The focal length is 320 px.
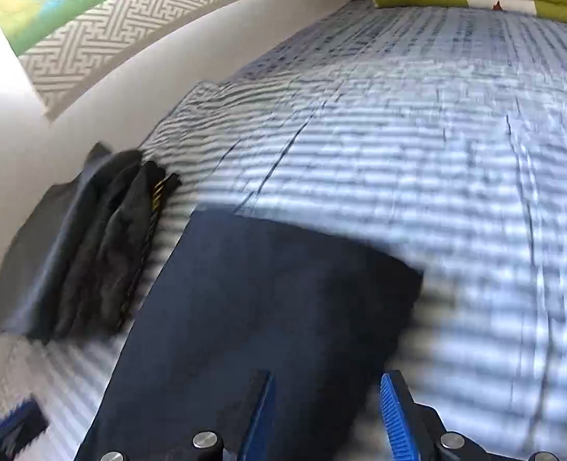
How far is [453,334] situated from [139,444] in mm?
216

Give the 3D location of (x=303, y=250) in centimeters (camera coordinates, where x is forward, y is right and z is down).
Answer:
(19.7, 1.2, 1.2)

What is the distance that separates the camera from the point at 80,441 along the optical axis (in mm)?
215

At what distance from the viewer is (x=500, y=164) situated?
234 mm

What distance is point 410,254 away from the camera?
0.21 m

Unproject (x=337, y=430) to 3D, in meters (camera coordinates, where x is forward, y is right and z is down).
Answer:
(0.145, 0.027, 0.105)

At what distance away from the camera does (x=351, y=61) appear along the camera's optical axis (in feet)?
1.77

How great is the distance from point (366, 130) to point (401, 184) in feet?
0.35

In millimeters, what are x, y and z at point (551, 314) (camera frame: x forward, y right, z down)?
(140, 160, 42)

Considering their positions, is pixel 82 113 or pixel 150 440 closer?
pixel 150 440

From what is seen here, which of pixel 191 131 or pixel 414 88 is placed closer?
pixel 414 88

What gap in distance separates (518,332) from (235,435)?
0.547 feet

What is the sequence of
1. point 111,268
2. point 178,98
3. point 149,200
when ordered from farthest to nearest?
point 178,98 → point 149,200 → point 111,268

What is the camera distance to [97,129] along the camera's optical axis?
56.3 cm

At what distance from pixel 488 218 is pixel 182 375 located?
0.788ft

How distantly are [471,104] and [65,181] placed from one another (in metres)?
0.65

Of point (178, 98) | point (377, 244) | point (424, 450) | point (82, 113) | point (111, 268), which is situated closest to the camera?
point (424, 450)

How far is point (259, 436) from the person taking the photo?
76mm

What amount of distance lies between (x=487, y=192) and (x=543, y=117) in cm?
16.3

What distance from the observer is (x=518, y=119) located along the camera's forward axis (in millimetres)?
267

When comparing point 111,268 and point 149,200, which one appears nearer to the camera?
point 111,268

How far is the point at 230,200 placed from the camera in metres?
0.34

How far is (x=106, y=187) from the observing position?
32.9 centimetres
